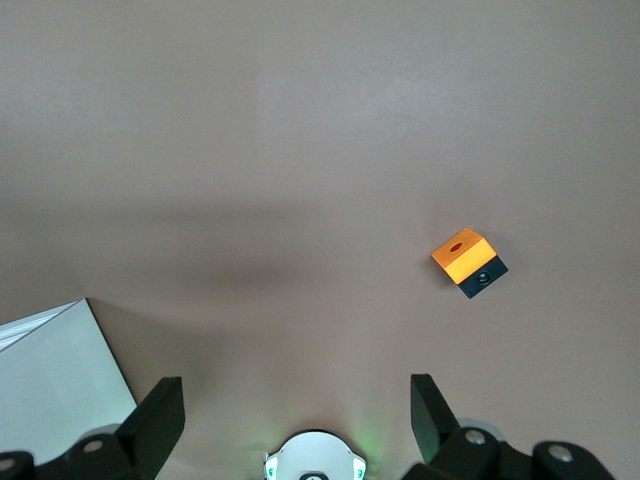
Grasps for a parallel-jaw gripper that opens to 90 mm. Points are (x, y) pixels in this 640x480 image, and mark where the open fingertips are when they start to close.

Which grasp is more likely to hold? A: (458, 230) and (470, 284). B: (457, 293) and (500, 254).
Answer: B

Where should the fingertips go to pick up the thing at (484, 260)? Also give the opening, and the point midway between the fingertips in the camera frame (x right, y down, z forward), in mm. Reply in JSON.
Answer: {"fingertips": [[446, 282], [494, 245]], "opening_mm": 90, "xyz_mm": [224, 34, 586]}

